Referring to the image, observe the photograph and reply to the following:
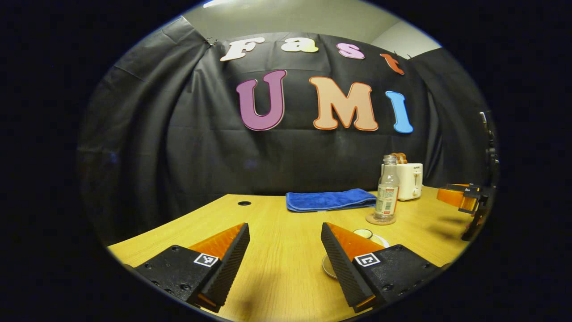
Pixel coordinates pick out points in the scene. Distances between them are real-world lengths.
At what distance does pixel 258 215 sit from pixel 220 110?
1.892 ft

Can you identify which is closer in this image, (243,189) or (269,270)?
(269,270)

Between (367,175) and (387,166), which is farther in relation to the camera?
(367,175)

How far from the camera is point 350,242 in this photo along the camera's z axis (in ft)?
0.31

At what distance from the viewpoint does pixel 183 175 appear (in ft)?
1.80

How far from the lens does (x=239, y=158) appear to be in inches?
24.96

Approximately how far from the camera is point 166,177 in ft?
1.55

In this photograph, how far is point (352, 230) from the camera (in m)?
0.27

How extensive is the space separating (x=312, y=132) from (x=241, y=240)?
560 mm

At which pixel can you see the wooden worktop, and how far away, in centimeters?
(276, 223), 34.1 centimeters

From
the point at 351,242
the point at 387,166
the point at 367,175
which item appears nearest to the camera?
the point at 351,242

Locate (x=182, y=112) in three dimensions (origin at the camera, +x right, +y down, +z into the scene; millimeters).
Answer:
(-488, -277, 508)

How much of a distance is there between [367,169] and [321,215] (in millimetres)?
373

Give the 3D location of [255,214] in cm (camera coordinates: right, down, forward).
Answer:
(-8.8, 17.6, 40.1)

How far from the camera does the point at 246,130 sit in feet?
2.04

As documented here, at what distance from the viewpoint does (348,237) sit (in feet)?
0.34

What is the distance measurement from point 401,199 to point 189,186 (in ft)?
2.99

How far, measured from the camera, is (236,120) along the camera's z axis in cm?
62.1
